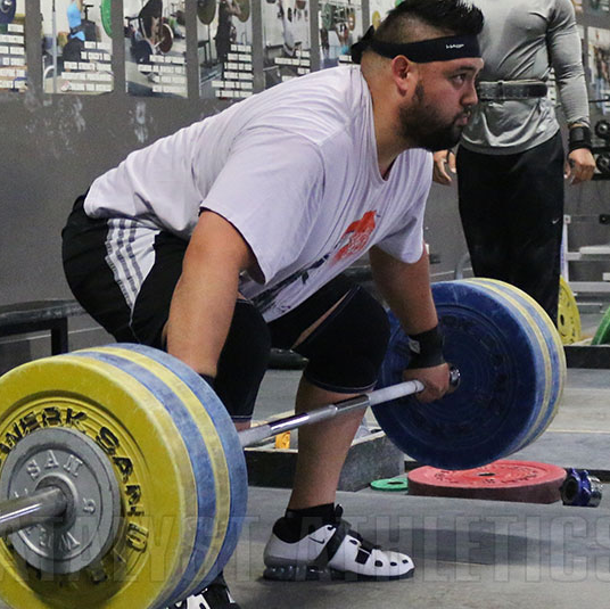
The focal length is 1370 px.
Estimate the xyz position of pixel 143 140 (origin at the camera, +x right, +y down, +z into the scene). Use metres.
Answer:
(-0.56, -0.57, 4.79)

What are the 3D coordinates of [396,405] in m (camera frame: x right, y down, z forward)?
(0.18, 0.20, 2.69)

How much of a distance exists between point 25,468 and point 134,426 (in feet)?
0.64

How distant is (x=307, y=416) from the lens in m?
2.11

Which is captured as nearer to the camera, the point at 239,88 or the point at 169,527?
the point at 169,527

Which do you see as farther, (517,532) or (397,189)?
(517,532)

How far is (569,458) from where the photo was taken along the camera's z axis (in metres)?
3.44

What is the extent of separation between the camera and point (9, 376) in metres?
1.75

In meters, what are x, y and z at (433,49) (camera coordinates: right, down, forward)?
(0.19, -0.38, 2.02)

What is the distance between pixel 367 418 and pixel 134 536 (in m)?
2.33

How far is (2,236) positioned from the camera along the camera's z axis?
425 centimetres

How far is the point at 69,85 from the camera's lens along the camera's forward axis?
175 inches

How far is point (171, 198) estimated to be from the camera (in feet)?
6.84

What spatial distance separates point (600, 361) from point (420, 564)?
8.86 ft

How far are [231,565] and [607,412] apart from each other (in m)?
1.93

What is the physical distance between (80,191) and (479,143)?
1.45 metres

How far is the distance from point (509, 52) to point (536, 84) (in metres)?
0.12

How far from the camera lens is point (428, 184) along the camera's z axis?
2296mm

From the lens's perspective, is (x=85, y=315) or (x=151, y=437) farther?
(x=85, y=315)

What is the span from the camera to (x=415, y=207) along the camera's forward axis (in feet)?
7.41

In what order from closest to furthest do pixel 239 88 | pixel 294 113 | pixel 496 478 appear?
pixel 294 113
pixel 496 478
pixel 239 88

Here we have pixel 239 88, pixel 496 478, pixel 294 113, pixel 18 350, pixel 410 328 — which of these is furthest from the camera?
pixel 239 88

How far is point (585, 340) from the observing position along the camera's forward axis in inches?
203
